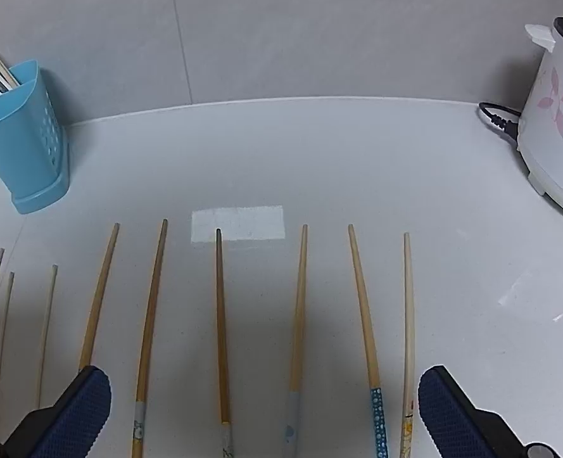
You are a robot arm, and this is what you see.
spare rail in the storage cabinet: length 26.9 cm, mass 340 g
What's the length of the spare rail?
The spare rail is 26.9 cm long.
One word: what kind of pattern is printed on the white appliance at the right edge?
Floral
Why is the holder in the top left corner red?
It isn't red, the holder in that corner is light blue.
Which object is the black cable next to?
The black cable is next to the white appliance on the right.
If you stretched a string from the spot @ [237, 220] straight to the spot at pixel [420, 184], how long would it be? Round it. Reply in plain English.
Straight-line distance, the spot @ [237, 220] to the spot at pixel [420, 184]: 21 cm.
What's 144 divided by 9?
It's 16
